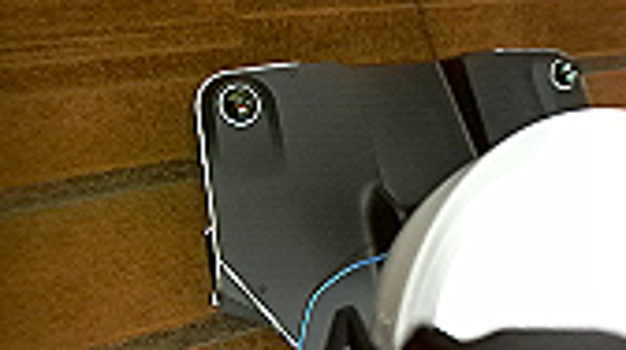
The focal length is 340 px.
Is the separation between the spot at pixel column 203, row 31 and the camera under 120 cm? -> Yes.
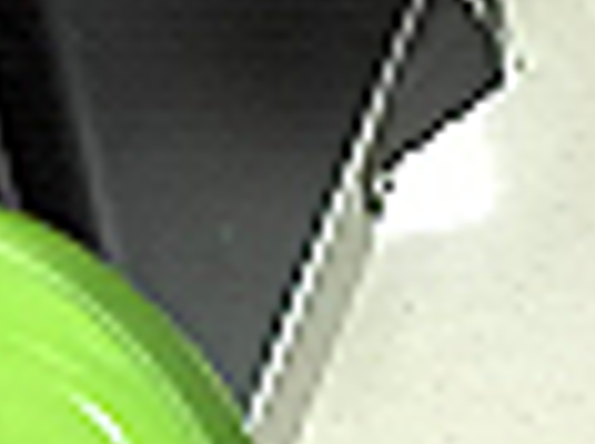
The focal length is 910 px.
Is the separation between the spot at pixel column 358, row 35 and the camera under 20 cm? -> No.
